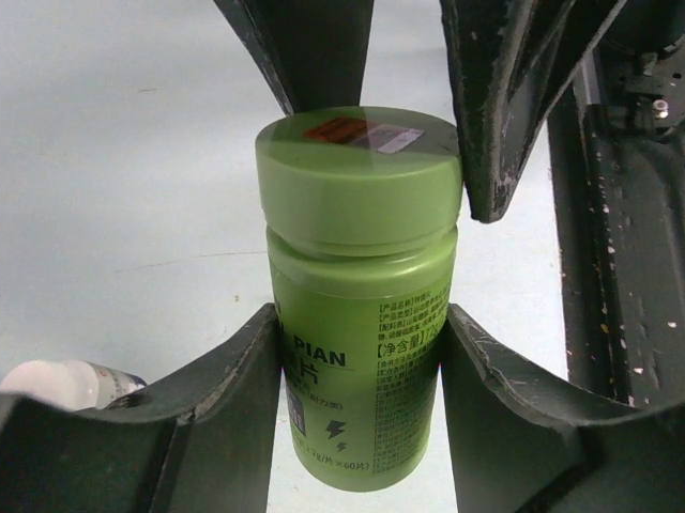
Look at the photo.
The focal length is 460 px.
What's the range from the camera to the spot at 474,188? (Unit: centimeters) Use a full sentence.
From the viewpoint of this photo, the spot at 474,188 is 10.3cm away.

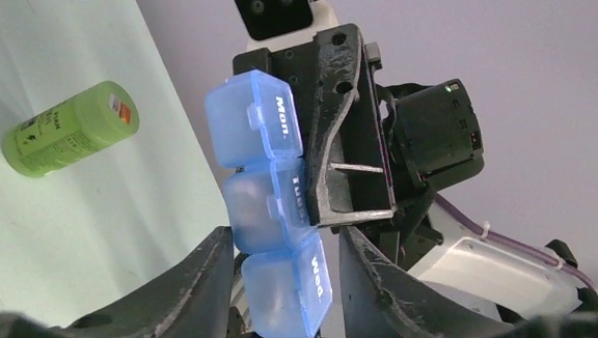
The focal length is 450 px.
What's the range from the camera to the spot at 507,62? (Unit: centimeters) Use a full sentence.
From the viewpoint of this photo, the spot at 507,62 is 69.0cm away.

